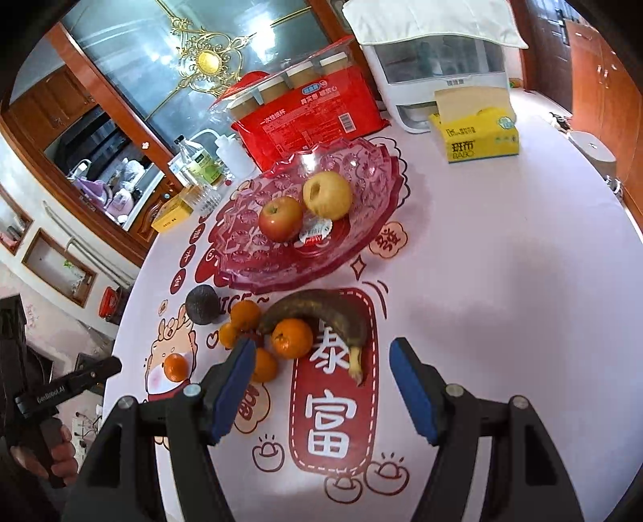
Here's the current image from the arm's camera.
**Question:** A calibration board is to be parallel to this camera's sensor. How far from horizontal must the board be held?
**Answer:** 43°

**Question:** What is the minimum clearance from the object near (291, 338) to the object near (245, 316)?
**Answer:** 0.049m

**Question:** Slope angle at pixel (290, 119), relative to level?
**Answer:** 84°

